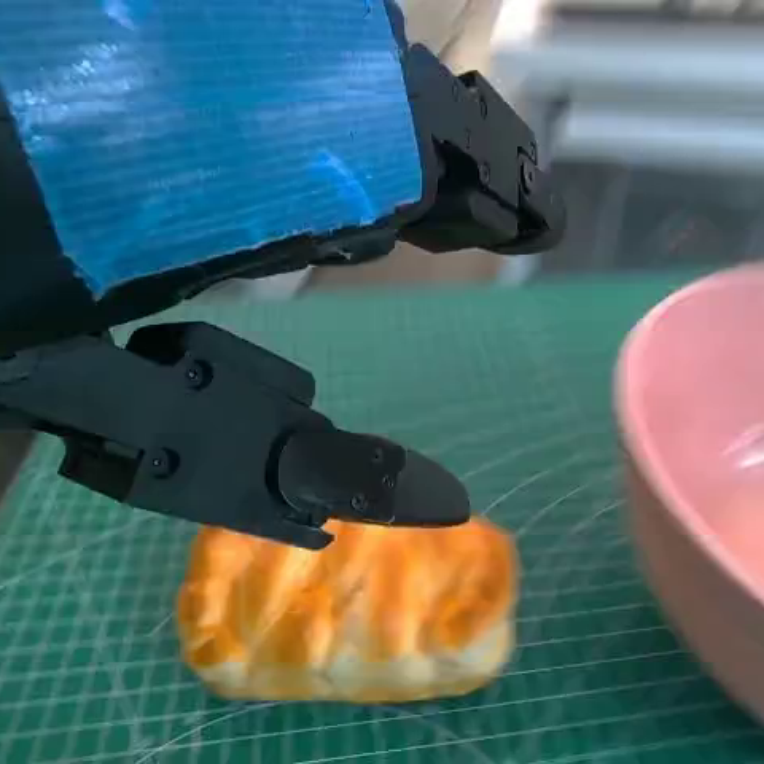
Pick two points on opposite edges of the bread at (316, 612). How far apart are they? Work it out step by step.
Real span ≈ 10.8 cm
Endpoints: (177, 616), (513, 608)
Apparent span = √((513 − 177)² + (616 − 608)²) = 336 px
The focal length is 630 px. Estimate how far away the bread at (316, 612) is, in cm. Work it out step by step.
Depth = focal length × real span / apparent span = 630 × 10.8 / 336 = 20.2 cm
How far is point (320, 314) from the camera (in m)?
0.401
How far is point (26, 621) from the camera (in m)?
0.226
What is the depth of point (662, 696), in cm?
21.5
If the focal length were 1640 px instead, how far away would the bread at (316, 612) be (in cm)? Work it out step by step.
Depth = focal length × real span / apparent span = 1640 × 10.8 / 336 = 52.7 cm
